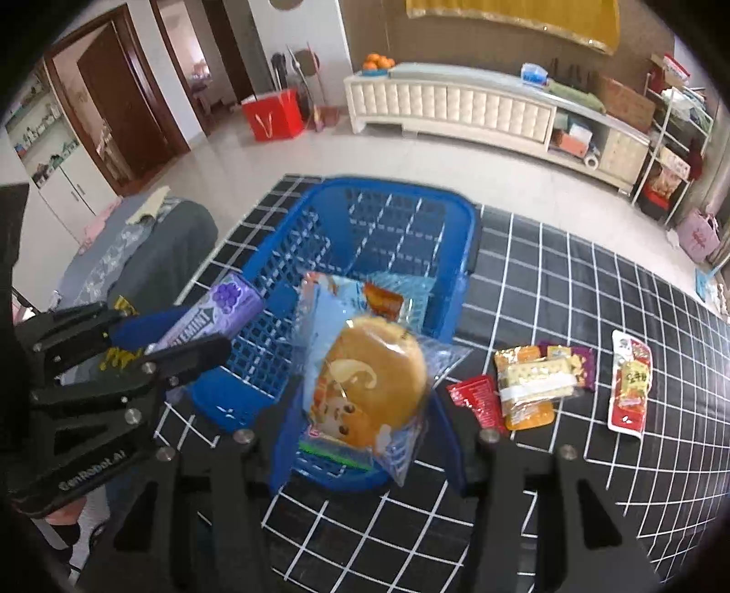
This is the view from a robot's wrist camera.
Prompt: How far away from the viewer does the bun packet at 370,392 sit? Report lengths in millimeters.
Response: 104 mm

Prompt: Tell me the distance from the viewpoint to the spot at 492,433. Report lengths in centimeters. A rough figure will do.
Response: 7 cm

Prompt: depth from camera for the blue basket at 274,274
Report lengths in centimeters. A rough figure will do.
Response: 25 cm

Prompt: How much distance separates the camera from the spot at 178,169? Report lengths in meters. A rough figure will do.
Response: 1.81 m

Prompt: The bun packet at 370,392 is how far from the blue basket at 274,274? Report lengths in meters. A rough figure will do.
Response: 0.18 m

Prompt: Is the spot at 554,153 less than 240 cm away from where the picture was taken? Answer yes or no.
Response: Yes

